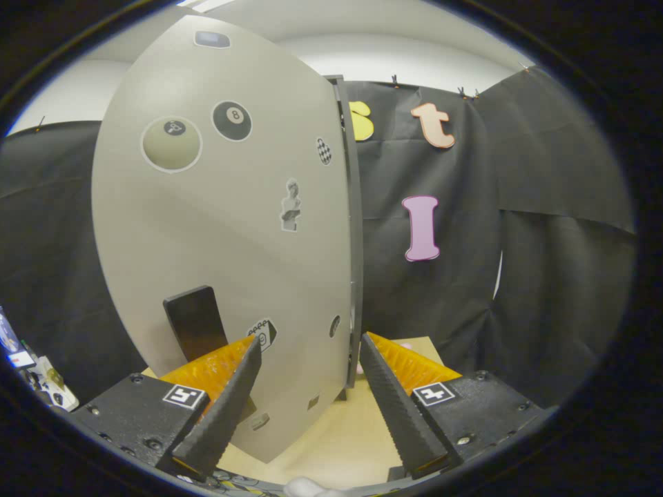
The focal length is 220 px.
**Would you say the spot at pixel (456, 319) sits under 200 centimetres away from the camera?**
yes

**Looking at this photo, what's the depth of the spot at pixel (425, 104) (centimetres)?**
It's roughly 79.1 centimetres from the lens.

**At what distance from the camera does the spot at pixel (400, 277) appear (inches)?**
Looks like 37.3 inches.

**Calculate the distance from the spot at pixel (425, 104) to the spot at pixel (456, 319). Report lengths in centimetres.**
Around 124.5 centimetres.

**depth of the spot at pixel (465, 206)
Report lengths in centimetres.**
Roughly 86.8 centimetres from the viewpoint.

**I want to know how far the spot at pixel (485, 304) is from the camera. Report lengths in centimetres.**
Estimated at 93.0 centimetres.

